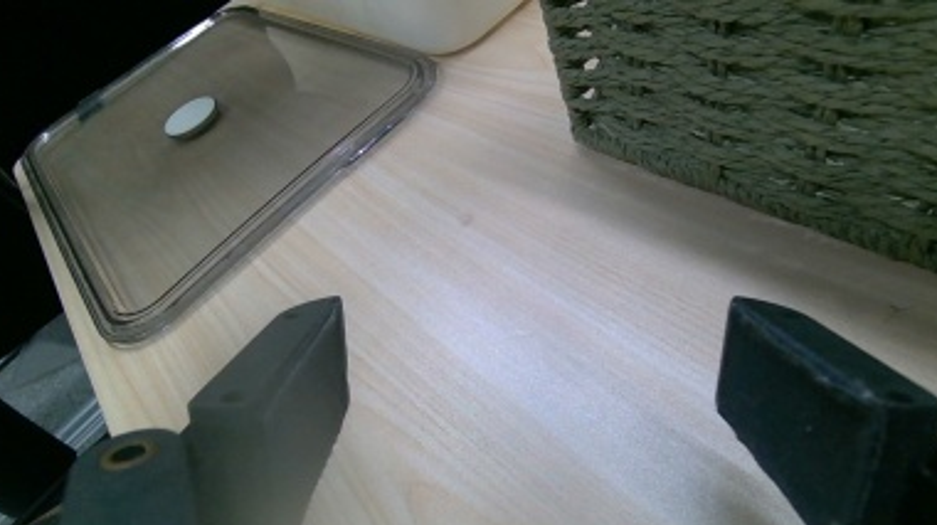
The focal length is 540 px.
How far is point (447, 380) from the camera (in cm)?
16.6
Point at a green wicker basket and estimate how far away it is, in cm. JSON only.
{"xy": [817, 107], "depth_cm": 12.5}
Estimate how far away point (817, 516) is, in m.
0.073
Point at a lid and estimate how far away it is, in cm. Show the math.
Pixel: (193, 154)
Opposite edges: (68, 262), (331, 30)
Apparent span = sqrt((331 - 68)^2 + (262 - 30)^2) = 351 px
Physical span: about 20.5 cm
Depth = focal length * physical span / apparent span = 540 * 20.5 / 351 = 31.5 cm
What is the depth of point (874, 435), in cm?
6.3
